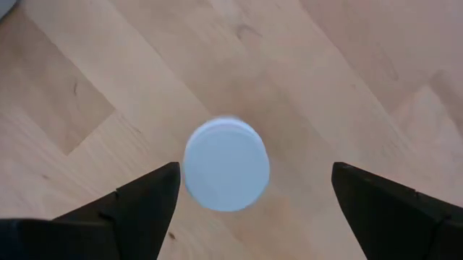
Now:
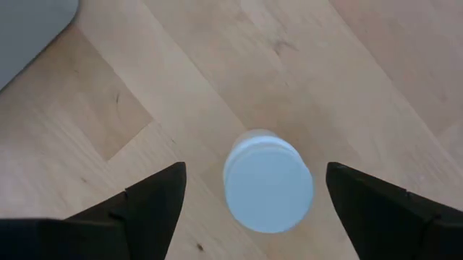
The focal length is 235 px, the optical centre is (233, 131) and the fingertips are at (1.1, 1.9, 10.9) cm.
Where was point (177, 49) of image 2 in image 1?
[136, 36]
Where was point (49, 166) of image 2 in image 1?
[5, 165]
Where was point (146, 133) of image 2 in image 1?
[109, 125]
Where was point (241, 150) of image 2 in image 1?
[201, 132]
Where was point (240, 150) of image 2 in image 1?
[199, 132]
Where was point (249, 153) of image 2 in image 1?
[208, 135]
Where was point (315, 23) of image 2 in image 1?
[276, 8]
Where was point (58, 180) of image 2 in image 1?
[14, 179]
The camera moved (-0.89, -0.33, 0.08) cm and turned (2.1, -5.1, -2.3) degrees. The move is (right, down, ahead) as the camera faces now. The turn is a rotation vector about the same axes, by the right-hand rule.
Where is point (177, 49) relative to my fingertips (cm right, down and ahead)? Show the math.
Match in image 1: (136, 36)
Lens distortion: small
Without the rotation = (136, 36) rotated by (-2.1, 5.1, 2.3) degrees = (164, 45)
Disparity in x = 164 - 177 = -13 px
Pixels from centre = 164 - 233 = -69 px
Depth = (focal length · move right - pixels from centre · move ahead) / disparity = (235 · (-0.89) - (-69) · 0.08) / (-13) = (-209.15 - (-5.52)) / (-13) = -203.63 / (-13) = 15.7 cm
Right of the camera = (x - centre x) · depth / focal length = (177 - 233) · 15.7 / 235 = -3.7 cm
Down from the camera = (y - centre y) · depth / focal length = (49 - 131) · 15.7 / 235 = -5.5 cm
Offset = (right, down, depth) - fingertips = (-3.7, -5.5, 15.7) - (1.1, 1.9, 10.9) = (-4.8, -7.4, 4.8) cm
If I closed now, would that point be between the fingertips? no
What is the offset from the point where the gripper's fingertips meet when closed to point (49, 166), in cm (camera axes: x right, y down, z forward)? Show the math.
Match in image 1: (5, 165)
Lens distortion: small
Without the rotation = (5, 165) rotated by (-2.1, 5.1, 2.3) degrees = (40, 163)
Disparity in x = 40 - 49 = -9 px, too small to triangulate
Depth by eye ≈ 17.6 cm
Right of the camera = (x - centre x) · depth / focal length = (49 - 233) · 17.6 / 235 = -13.8 cm
Down from the camera = (y - centre y) · depth / focal length = (166 - 131) · 17.6 / 235 = 2.6 cm
Offset = (right, down, depth) - fingertips = (-13.8, 2.6, 17.6) - (1.1, 1.9, 10.9) = (-14.9, 0.7, 6.7) cm
If I closed now, would that point be between the fingertips? no
